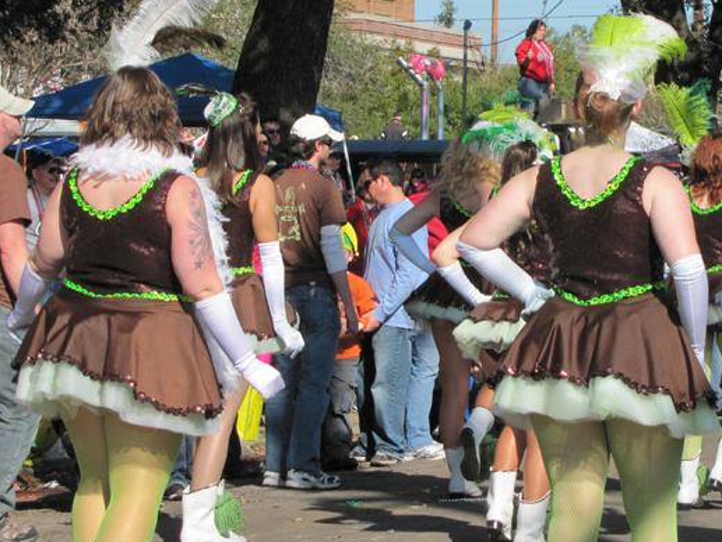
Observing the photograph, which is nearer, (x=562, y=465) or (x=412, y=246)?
(x=562, y=465)

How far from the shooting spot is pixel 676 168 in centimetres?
1569

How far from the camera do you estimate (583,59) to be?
3822 millimetres

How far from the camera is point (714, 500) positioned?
694cm

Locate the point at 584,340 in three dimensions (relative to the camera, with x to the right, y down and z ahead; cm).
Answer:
(67, 21, 356)

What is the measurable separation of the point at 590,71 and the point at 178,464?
4.29 m

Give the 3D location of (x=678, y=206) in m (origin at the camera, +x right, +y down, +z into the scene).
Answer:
(0.95, -0.19, 3.53)

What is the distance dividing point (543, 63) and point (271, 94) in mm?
2588

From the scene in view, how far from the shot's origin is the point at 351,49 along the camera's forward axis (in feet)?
159

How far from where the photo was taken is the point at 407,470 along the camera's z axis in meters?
8.24

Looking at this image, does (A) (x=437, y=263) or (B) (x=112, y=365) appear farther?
(A) (x=437, y=263)

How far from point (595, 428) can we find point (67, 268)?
6.00ft

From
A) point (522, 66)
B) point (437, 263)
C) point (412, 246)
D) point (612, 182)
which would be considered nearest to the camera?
point (612, 182)

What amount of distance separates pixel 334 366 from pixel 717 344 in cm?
276

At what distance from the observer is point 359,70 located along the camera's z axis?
48514 millimetres

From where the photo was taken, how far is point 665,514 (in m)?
3.55

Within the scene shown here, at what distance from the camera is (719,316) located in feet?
20.9

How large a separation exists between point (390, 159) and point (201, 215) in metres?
5.25

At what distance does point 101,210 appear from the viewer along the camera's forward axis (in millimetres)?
3958

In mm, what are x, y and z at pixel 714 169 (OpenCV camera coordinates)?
(1908, -548, 6383)

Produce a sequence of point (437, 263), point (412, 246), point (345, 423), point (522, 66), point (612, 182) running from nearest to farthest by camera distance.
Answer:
point (612, 182), point (437, 263), point (412, 246), point (345, 423), point (522, 66)

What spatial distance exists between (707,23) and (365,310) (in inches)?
517

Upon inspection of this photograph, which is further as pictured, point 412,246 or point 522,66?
point 522,66
